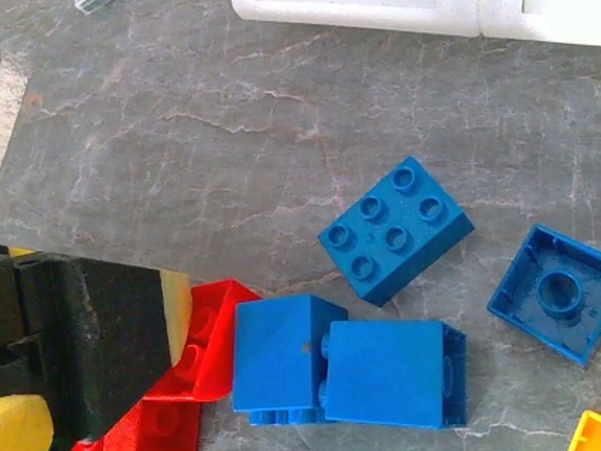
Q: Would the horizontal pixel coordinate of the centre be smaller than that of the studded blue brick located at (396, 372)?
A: yes
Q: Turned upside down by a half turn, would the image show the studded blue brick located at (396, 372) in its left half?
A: yes
